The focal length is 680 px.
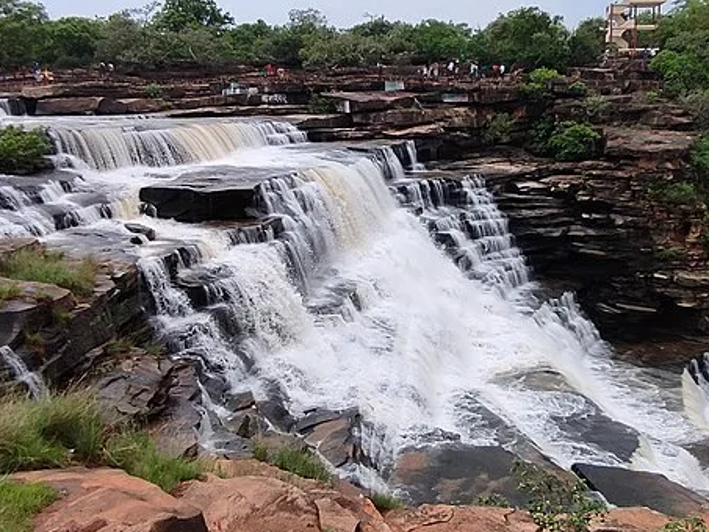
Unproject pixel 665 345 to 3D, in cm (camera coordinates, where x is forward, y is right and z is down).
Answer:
(1352, 657, 166)

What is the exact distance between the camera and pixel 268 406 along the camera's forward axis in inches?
314

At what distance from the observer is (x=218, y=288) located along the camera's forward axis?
895 centimetres

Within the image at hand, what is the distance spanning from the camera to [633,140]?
15351 mm

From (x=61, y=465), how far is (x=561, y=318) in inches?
433

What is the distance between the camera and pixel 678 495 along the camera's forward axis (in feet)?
22.9

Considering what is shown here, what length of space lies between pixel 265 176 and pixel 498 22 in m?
21.2

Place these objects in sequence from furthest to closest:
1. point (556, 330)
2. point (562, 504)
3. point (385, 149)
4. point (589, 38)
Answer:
point (589, 38) > point (385, 149) > point (556, 330) > point (562, 504)

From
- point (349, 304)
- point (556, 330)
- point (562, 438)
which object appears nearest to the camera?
point (562, 438)

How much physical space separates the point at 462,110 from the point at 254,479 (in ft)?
51.8

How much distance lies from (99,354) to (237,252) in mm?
3037

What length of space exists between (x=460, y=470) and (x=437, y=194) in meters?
8.50

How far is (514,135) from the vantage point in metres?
18.4

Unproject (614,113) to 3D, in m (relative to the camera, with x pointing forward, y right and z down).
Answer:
(17.50, 7.04, -4.12)

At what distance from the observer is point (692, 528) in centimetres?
401

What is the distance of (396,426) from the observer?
826cm

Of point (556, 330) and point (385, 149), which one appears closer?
point (556, 330)

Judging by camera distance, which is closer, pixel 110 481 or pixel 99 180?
pixel 110 481

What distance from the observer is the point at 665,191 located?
1413cm

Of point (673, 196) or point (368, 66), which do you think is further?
point (368, 66)

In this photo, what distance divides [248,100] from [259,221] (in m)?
12.0

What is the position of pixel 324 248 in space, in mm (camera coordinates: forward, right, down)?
(11700, -426, -308)

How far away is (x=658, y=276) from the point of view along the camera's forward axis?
539 inches
